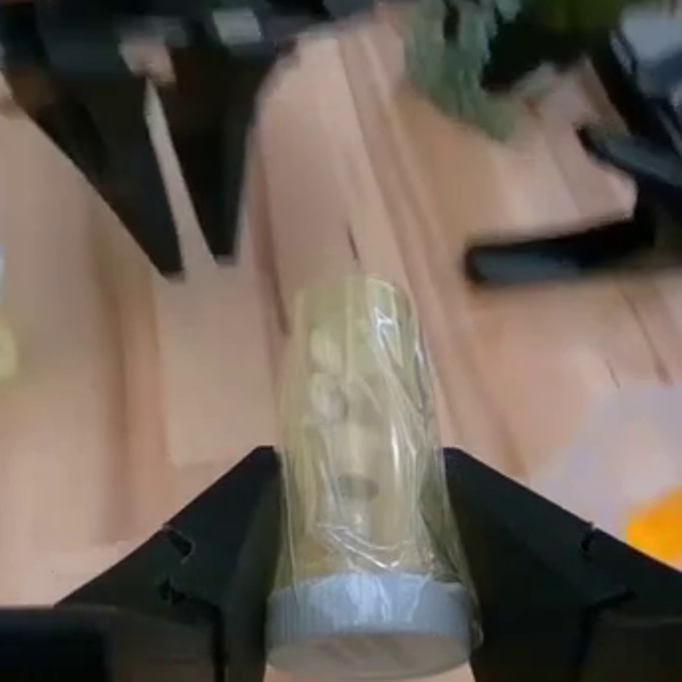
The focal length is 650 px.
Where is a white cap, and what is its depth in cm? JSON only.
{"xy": [362, 627], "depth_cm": 7.1}
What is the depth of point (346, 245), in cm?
29.7
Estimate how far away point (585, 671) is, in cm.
6.1
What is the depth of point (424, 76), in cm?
36.3
